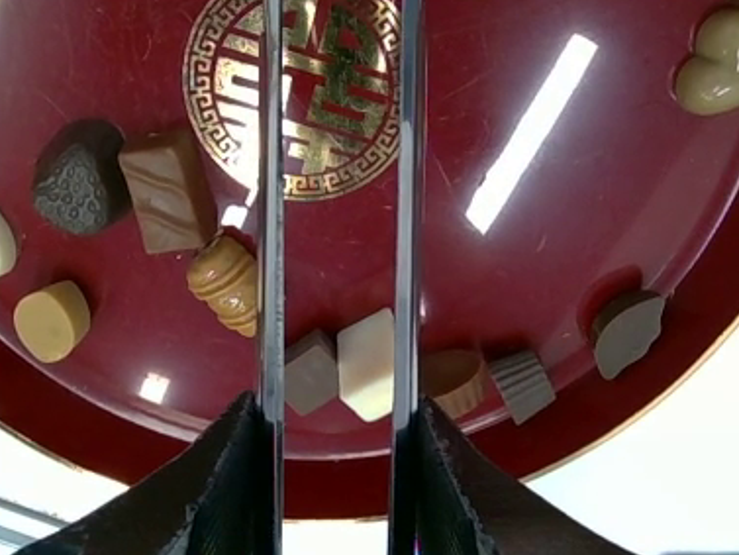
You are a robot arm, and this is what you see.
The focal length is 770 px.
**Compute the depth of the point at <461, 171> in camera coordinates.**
24.2 cm

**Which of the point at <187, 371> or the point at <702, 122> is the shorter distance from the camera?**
the point at <702, 122>

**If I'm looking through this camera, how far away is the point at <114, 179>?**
23.0 cm

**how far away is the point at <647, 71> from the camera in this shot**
23.0 cm

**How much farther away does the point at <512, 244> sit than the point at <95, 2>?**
3.6 cm

